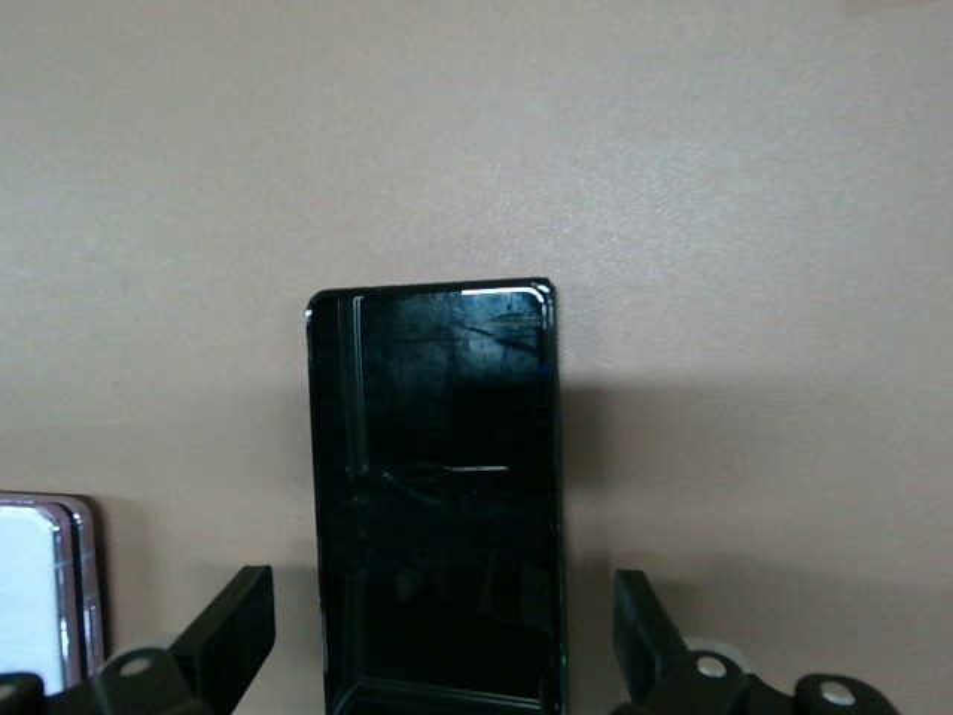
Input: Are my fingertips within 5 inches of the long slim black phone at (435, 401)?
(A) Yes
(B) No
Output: (A)
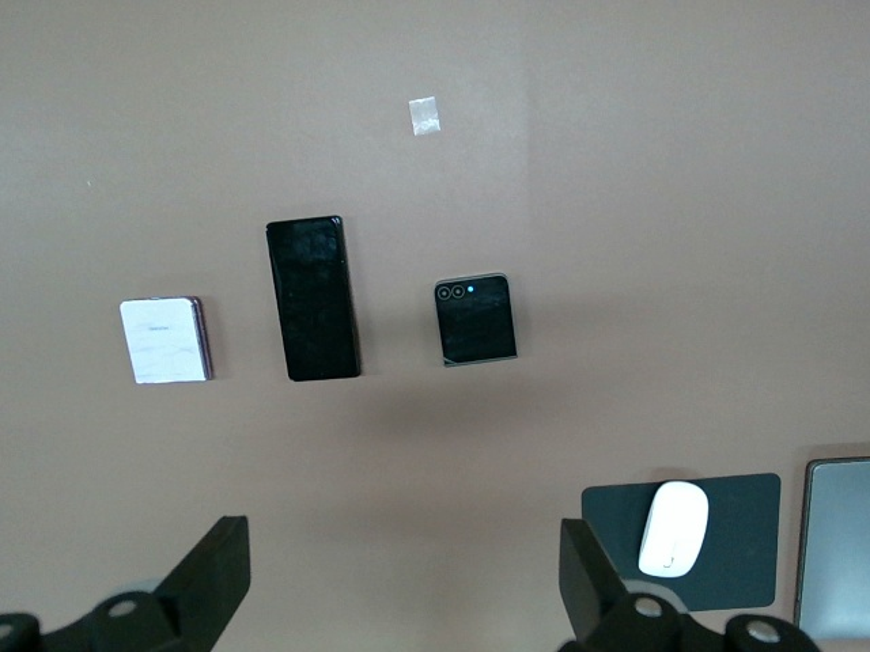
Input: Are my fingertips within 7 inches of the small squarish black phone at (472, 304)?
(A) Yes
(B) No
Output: (B)
